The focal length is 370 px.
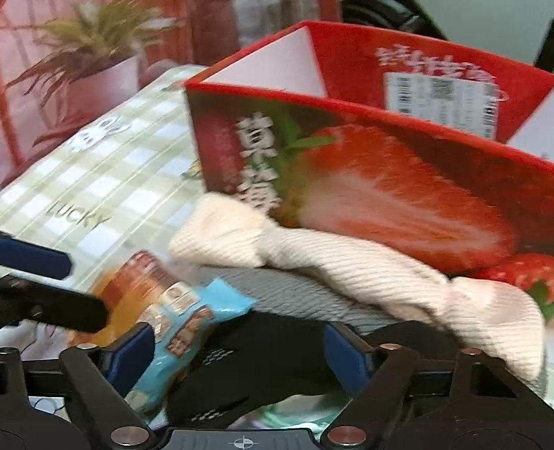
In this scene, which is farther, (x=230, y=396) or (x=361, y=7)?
(x=361, y=7)

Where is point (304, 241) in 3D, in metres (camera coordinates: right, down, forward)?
(0.017, 0.011, 0.234)

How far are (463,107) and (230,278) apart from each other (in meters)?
0.318

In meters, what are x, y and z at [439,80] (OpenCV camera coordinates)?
(0.182, -0.160, 0.359)

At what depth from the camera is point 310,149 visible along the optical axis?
0.235 metres

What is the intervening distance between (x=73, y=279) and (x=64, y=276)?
8.6cm

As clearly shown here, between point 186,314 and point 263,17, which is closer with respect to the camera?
point 186,314

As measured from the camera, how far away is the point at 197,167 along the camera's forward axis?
400 millimetres

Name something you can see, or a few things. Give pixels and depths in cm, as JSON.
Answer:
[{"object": "black sock", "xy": [257, 365], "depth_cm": 18.8}]

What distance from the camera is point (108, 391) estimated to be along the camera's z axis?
6.6 cm

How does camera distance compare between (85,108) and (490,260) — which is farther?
(85,108)

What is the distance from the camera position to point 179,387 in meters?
0.187

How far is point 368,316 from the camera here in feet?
0.680

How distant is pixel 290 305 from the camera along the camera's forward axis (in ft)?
0.722

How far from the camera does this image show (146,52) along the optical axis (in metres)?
0.615

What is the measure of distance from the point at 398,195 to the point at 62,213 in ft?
1.109

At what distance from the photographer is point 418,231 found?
23.2cm

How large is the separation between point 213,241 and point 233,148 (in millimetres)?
71
